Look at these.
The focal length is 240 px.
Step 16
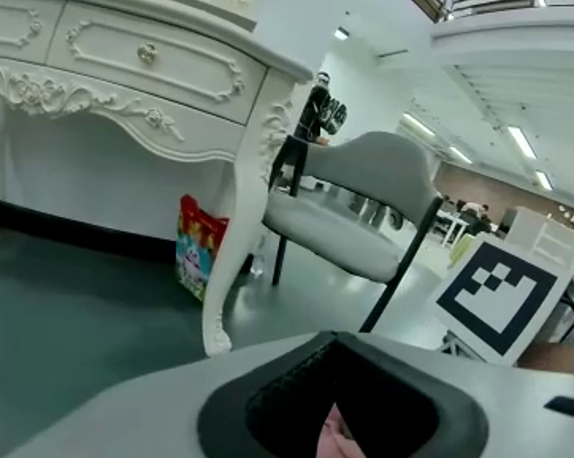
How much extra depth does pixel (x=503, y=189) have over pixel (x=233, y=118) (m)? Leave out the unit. 3.91
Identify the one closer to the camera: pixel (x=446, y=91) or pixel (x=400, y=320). pixel (x=400, y=320)
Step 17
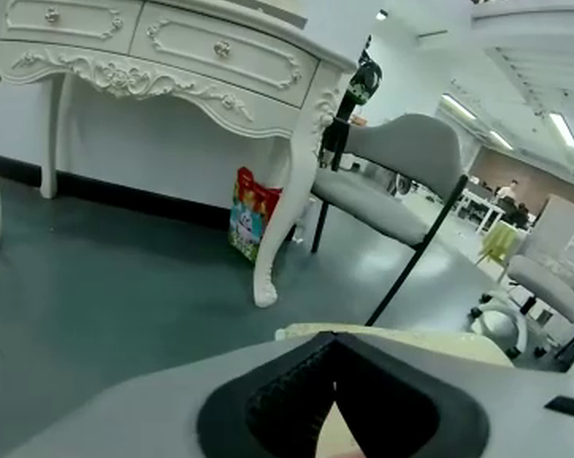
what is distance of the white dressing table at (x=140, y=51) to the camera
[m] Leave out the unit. 0.40
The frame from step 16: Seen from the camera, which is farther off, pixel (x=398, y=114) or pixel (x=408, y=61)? pixel (x=398, y=114)
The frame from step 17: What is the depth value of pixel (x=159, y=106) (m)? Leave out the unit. 0.81
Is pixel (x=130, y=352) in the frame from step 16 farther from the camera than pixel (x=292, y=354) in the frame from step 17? Yep
